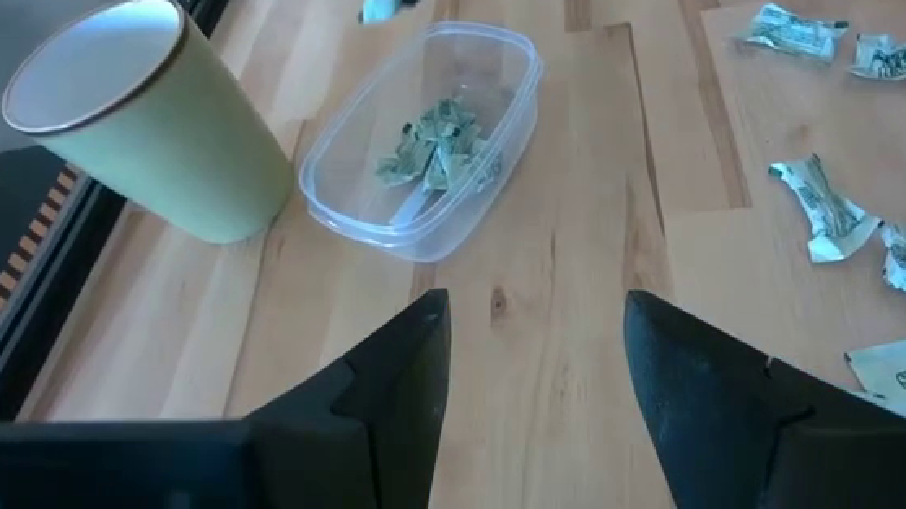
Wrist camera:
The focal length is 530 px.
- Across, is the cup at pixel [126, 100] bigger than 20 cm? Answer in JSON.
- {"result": false}
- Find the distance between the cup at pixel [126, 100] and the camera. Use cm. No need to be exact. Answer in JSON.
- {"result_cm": 23}
